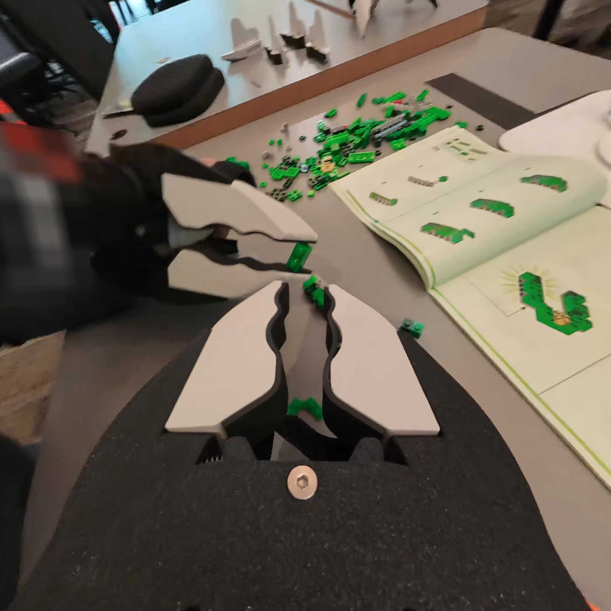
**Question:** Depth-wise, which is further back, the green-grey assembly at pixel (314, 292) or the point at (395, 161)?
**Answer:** the point at (395, 161)

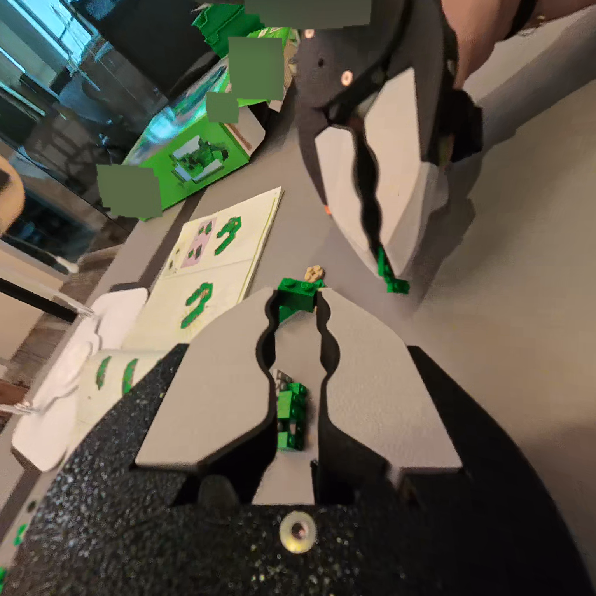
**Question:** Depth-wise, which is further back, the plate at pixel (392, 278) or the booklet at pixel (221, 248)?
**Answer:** the booklet

